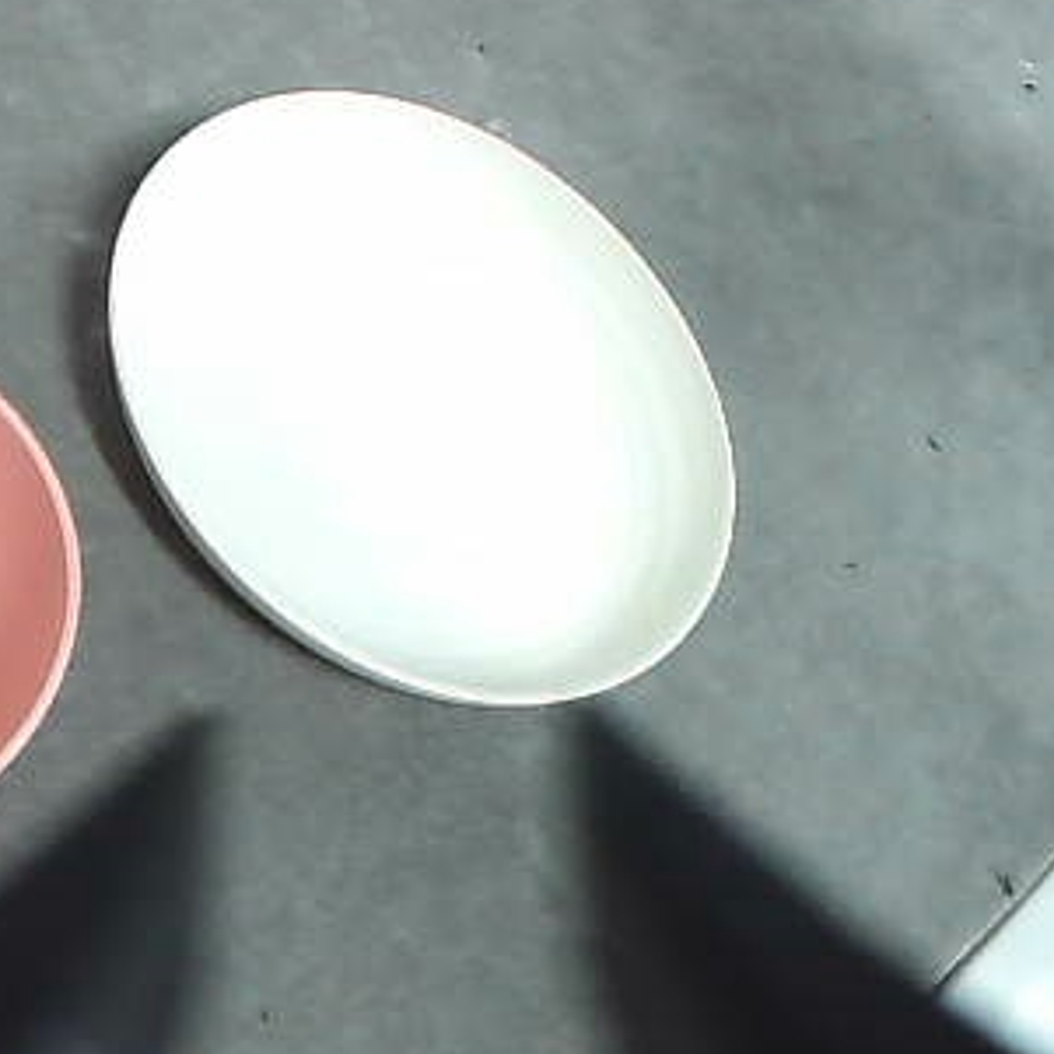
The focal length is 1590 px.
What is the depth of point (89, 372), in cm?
42.8
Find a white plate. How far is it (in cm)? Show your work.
Pixel: (421, 400)
Edges: (171, 152), (669, 649)
Size in the image = sqrt((669 - 171)^2 + (649 - 152)^2) = 704 px
Physical size ≈ 19.8 cm
Depth = focal length * physical size / size in the image = 1590 * 19.8 / 704 = 44.7 cm
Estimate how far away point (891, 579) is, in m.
0.534
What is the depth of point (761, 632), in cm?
49.5
